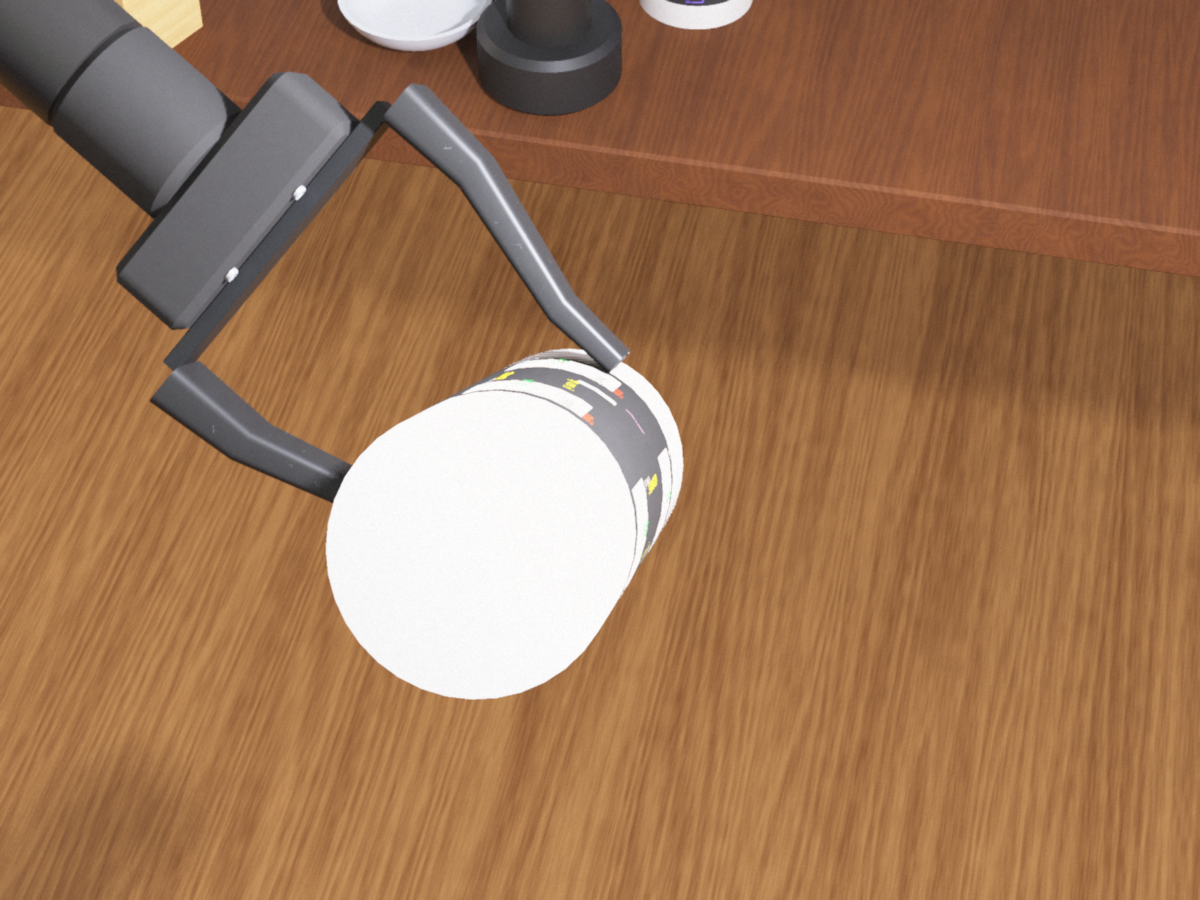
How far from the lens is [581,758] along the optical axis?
198.4 cm

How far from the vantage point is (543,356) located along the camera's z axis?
0.762m

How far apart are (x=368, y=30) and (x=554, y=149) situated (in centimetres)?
12.1

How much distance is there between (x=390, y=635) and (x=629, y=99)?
67.6 centimetres

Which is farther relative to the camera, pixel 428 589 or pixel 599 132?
pixel 599 132

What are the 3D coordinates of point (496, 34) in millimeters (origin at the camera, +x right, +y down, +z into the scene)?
(-53, -214, 1226)

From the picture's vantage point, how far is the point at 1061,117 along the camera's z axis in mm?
1235

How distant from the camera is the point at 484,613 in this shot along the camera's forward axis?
61.0 cm

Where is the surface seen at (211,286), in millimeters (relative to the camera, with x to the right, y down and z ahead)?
(-122, -51, 747)

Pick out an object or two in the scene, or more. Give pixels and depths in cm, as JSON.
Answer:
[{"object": "bottle", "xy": [503, 523], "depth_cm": 60.7}]

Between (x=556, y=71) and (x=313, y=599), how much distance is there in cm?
97.9

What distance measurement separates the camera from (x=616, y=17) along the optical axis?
4.064ft

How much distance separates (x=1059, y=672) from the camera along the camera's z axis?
204.8 centimetres

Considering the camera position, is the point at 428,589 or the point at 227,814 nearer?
the point at 428,589

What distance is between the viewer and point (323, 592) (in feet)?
6.920

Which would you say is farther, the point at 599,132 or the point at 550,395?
the point at 599,132

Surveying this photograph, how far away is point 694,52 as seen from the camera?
1.273 metres

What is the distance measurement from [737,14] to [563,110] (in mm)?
128
